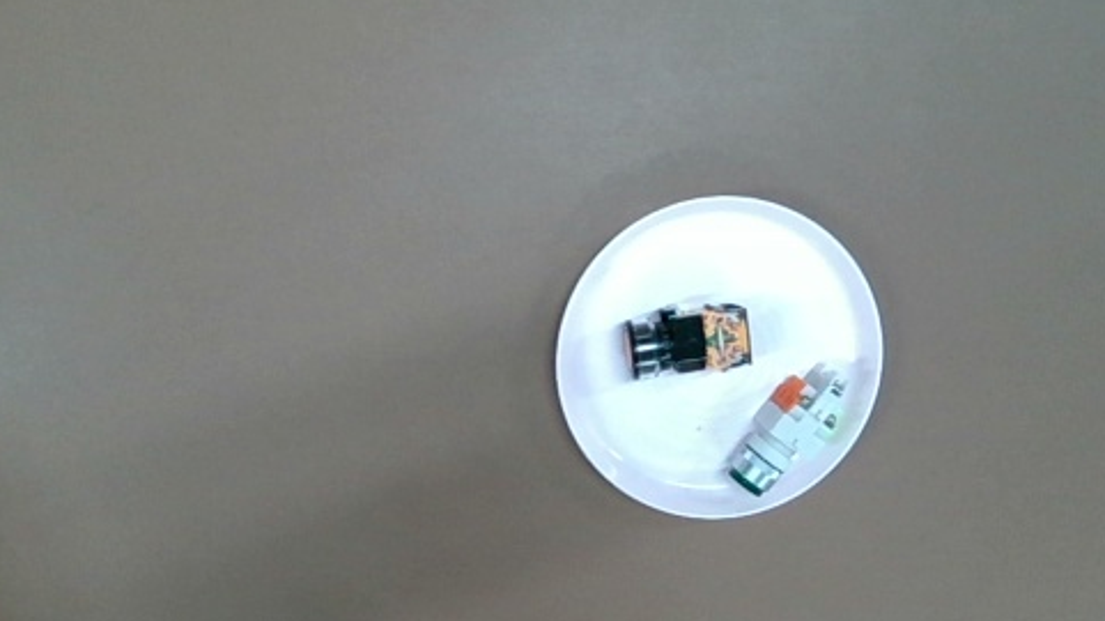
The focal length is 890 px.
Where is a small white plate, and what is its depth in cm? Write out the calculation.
Position in the image: (660, 435)
Endpoints: (557, 358), (881, 358)
Size in pixels = 881 - 557 = 324 px
Physical size ≈ 18.6 cm
Depth = focal length · physical size / size in pixels = 890 · 18.6 / 324 = 51.1 cm
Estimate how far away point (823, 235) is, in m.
0.489
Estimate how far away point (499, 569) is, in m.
0.552
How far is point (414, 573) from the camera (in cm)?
55.3
